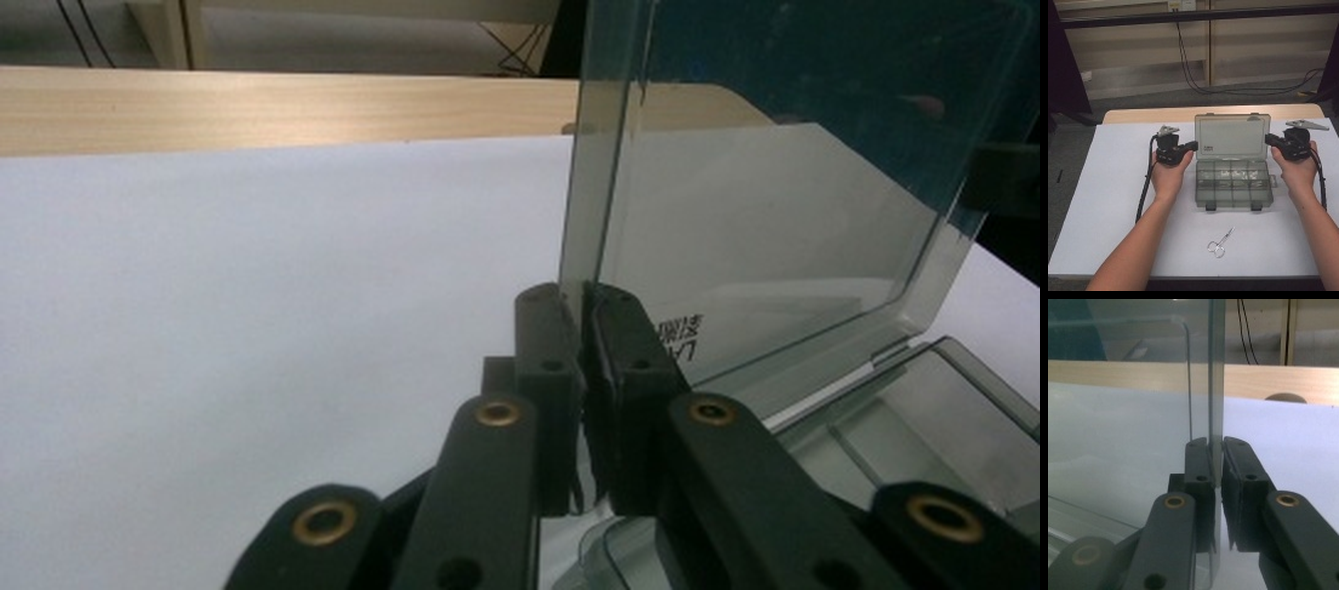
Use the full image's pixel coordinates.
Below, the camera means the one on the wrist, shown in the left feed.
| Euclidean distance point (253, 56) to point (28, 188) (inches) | 61 |
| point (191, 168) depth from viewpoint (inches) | 8 |
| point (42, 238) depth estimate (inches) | 7 |
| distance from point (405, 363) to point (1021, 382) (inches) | 13 |
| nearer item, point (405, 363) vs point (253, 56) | point (405, 363) |
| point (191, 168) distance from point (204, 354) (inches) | 4 |
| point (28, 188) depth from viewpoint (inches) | 7 |
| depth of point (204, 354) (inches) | 6 |
